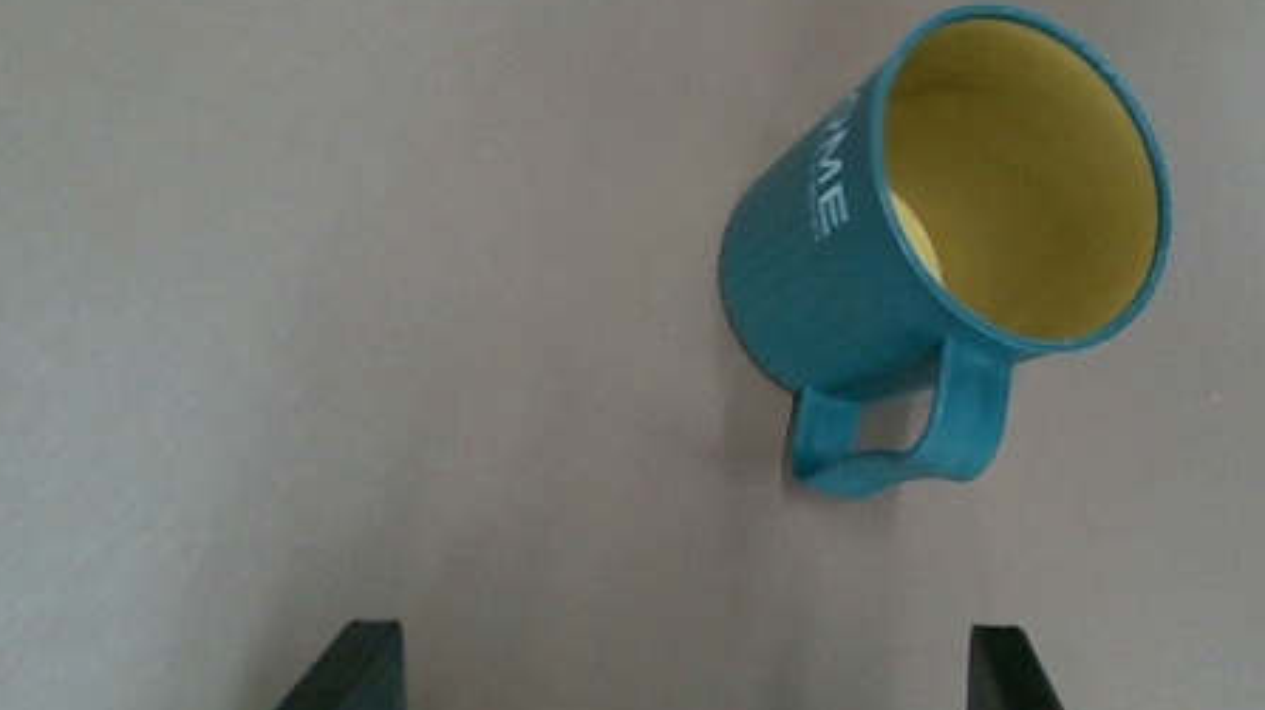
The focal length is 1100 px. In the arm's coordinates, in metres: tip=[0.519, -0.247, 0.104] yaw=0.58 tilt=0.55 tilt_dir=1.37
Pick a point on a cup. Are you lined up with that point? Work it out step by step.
Cup: pixel (963, 224)
Spot straight below the gripper: (537, 631)
Gap right in the image ≈ 0.108 m
Gap up in the image ≈ 0.103 m
Image right, in the arm's axes = (cos(yaw), sin(yaw)) = (cos(0.58), sin(0.58)) = (0.836, 0.548)
Image up, in the arm's axes = (-sin(yaw), cos(yaw)) = (-0.548, 0.836)
Move = gap right × image right + gap up × image up = 0.108 × (0.836, 0.548) + 0.103 × (-0.548, 0.836) = (0.034, 0.145) m
Goal = tip + move = (0.519, -0.247) + (0.034, 0.145) = (0.553, -0.102) m
Length of the move = √(0.034² + 0.145²) = 0.149 m
Lined up (within 0.02 m)? 0.149 ≥ 0.02, so no
